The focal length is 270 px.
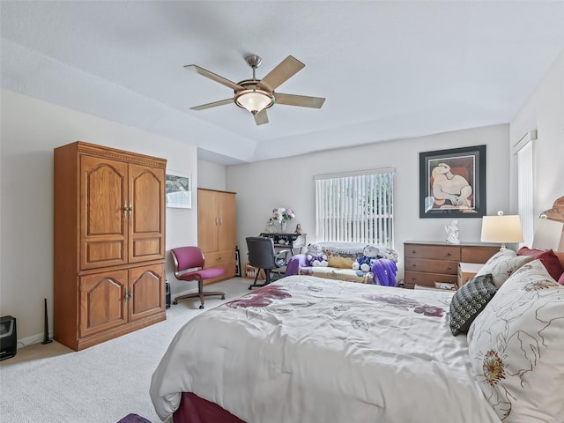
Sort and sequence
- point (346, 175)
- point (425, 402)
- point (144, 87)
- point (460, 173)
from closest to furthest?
point (425, 402)
point (144, 87)
point (460, 173)
point (346, 175)

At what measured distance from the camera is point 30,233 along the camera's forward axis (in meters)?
2.89

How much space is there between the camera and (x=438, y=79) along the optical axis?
290cm

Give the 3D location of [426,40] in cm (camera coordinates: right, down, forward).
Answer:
(120, -141, 225)

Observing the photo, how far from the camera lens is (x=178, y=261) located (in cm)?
424

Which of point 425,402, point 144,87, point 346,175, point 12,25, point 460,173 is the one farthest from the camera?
point 346,175

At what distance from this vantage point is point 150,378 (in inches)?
87.3

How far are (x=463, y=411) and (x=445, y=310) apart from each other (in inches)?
36.1

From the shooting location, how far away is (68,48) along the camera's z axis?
7.84 feet

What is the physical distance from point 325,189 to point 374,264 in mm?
1847

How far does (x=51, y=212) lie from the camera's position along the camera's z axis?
304 centimetres

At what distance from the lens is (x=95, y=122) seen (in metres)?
3.45

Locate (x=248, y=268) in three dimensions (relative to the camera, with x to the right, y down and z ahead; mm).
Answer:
(-733, 1228, 5871)

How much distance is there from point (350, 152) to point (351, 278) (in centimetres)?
234

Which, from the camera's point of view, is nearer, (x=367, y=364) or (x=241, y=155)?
(x=367, y=364)

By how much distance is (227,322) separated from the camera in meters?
1.51

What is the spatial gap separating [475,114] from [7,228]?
561 cm

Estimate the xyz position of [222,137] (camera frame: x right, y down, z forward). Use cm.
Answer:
(-106, -133, 484)

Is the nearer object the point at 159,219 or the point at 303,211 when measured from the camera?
the point at 159,219

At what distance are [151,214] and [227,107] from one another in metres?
1.74

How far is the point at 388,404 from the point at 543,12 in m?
2.61

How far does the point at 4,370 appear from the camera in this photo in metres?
2.33
